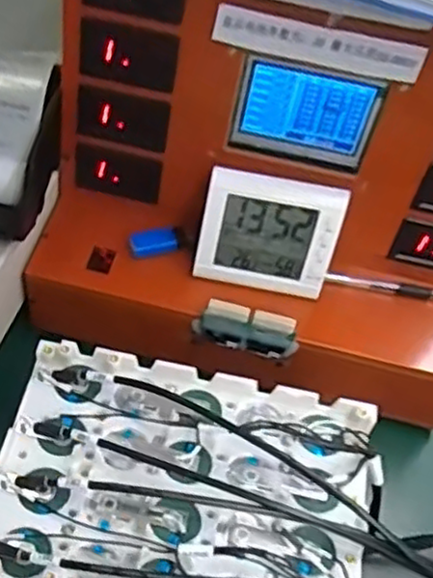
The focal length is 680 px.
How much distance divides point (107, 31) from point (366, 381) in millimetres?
358

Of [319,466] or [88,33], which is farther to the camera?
[88,33]

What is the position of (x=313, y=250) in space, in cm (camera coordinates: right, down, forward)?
(7.8, -2.6, 60.0)

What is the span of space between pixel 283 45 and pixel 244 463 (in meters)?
0.317

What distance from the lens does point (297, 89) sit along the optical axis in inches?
23.24

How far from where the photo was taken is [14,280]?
599mm

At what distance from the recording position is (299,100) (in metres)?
0.594

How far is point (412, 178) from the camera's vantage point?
609 mm

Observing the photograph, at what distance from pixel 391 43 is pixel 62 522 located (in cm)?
41.1

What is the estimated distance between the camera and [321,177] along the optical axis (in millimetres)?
621

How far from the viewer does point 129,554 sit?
1.245ft

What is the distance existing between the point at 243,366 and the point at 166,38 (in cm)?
26.7

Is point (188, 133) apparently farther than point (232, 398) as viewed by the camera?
Yes

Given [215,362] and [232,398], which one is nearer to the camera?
[232,398]

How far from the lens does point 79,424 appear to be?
438 millimetres

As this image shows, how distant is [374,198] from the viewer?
24.50 inches

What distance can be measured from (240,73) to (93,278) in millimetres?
201

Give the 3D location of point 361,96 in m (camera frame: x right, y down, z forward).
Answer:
(0.106, -0.137, 0.583)

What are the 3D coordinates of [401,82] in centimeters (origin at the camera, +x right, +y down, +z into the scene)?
(13.2, -14.3, 57.1)

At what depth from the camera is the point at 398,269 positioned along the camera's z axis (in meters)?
0.650

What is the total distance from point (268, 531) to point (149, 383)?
131 millimetres
